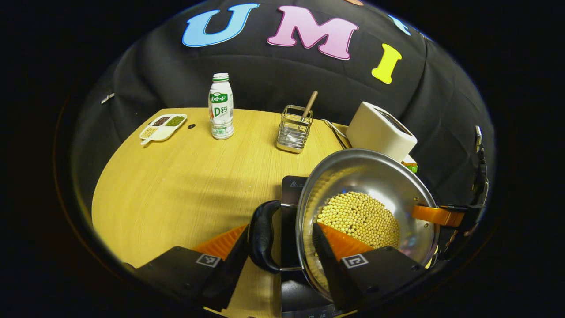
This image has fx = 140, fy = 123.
- What is the Euclidean distance between pixel (193, 134) and pixel (191, 218)?
1) 632 mm 2) 292 mm
- 2)
- Does pixel (191, 218) appear closer to the camera than pixel (317, 145) in this picture?
1) Yes 2) No
- 1)
- Camera-to-pixel (244, 174) range?
1) 294 mm 2) 542 mm
- 1)
- Give the depth of pixel (193, 134) relative to the camera.
1) 1042 mm 2) 617 mm 3) 366 mm 4) 217 mm
- 3)
- Does pixel (201, 95) or pixel (343, 63) sit farther from the camera?
1) pixel (343, 63) 2) pixel (201, 95)
- 2)
- What's the z-distance of pixel (287, 229) from the camera?
1) 42 mm 2) 171 mm 3) 84 mm
- 2)
